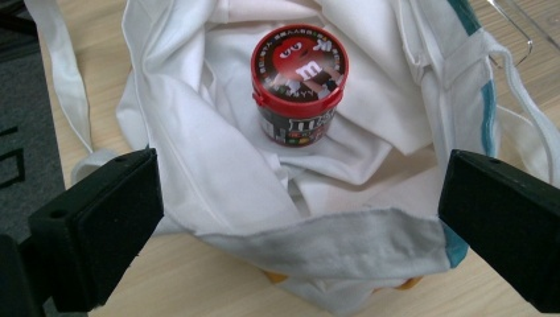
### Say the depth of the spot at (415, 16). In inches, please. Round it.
around 9 inches

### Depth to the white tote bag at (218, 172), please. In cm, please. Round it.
around 18 centimeters

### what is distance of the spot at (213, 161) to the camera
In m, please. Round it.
around 0.18 meters

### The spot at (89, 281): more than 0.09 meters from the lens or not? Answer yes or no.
no

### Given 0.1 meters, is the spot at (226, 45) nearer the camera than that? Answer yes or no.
no

